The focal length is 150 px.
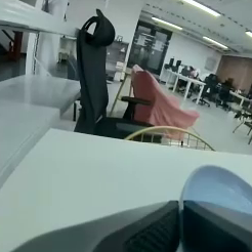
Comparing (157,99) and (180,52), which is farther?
(180,52)

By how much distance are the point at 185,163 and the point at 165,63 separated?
5174 millimetres

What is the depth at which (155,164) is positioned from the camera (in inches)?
12.70

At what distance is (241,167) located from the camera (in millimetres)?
336

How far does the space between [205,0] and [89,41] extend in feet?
13.207

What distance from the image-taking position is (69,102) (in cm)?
97.2

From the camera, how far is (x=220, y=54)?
14.665 ft

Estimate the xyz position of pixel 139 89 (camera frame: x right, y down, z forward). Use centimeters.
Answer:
(11.6, -32.9, 140.1)

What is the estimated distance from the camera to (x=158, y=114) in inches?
54.42

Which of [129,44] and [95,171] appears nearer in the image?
[95,171]

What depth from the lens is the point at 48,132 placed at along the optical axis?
374mm

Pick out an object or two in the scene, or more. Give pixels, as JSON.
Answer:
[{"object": "plate", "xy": [227, 192]}]

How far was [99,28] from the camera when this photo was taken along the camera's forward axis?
0.707 meters

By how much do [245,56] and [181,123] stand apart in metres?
5.010

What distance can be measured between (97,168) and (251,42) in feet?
20.732

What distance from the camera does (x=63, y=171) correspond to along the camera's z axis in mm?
275

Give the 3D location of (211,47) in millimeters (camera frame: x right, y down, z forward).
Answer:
(2754, -2775, 4419)

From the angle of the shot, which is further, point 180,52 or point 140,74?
point 180,52
